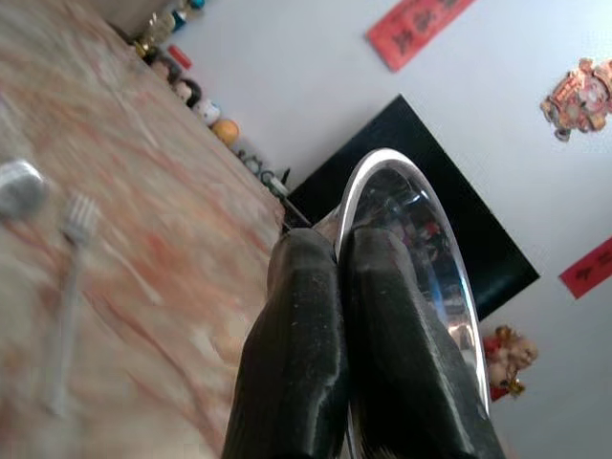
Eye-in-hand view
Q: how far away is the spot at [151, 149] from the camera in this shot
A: 22.7 in
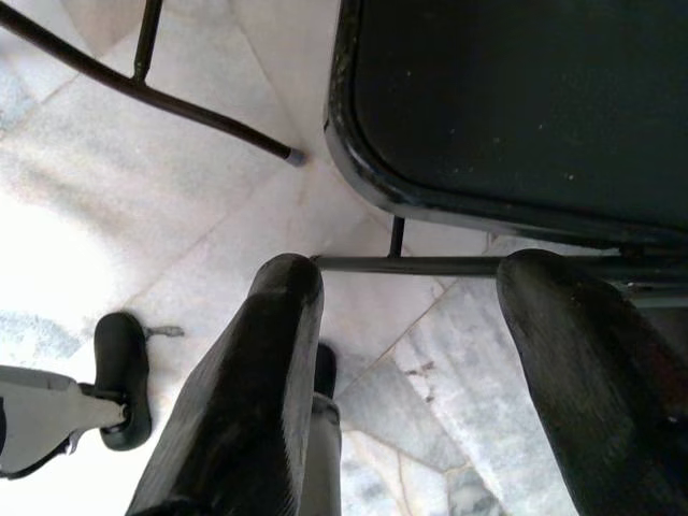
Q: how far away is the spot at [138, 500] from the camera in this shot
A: 2.1 in
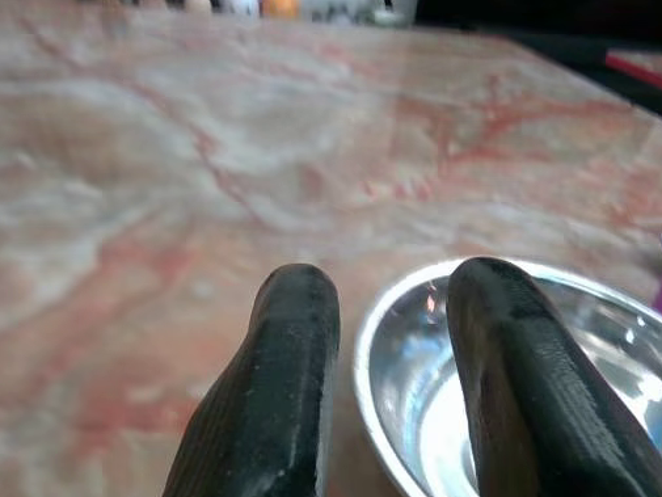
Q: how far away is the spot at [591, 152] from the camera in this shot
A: 20.5 in
